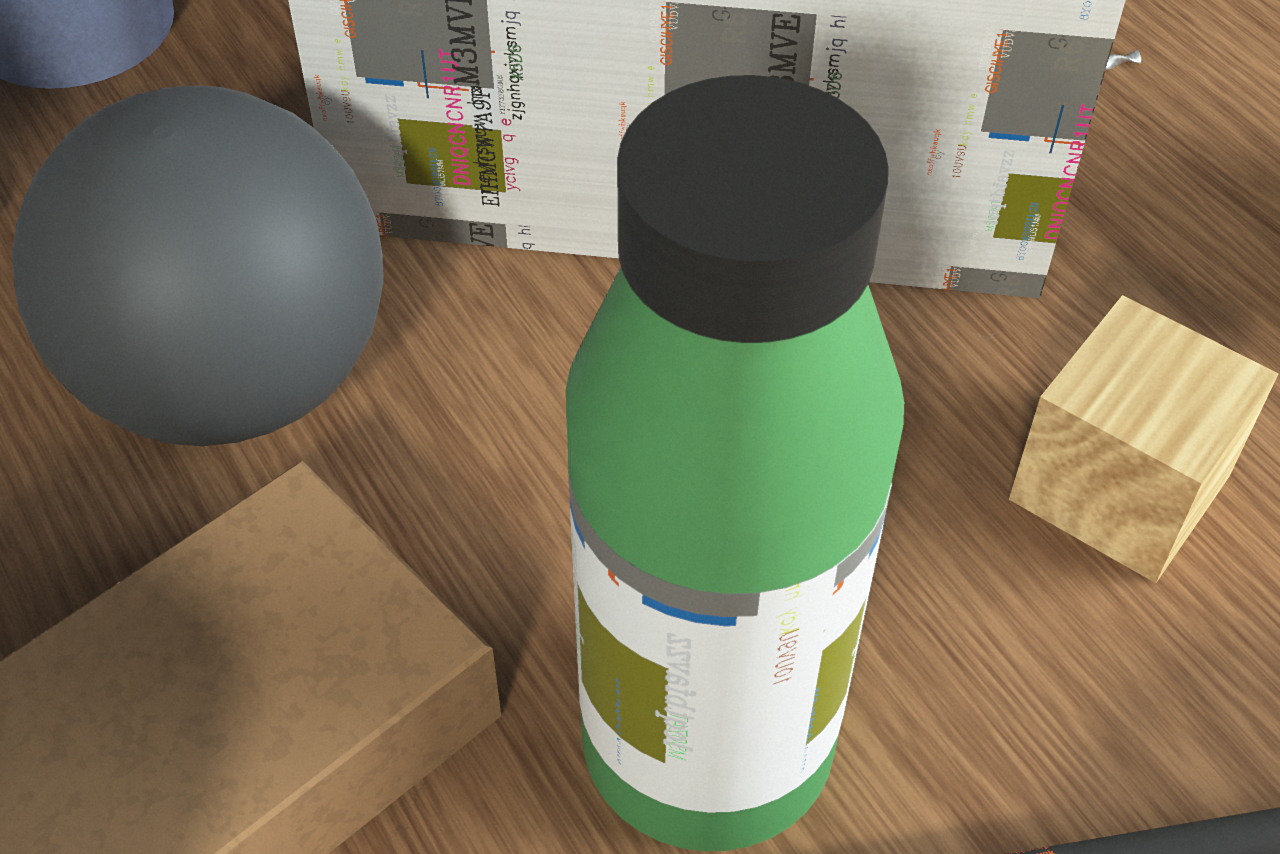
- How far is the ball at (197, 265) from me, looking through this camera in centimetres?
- 27.5 centimetres
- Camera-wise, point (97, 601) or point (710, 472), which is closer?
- point (710, 472)
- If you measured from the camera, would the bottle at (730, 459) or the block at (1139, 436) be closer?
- the bottle
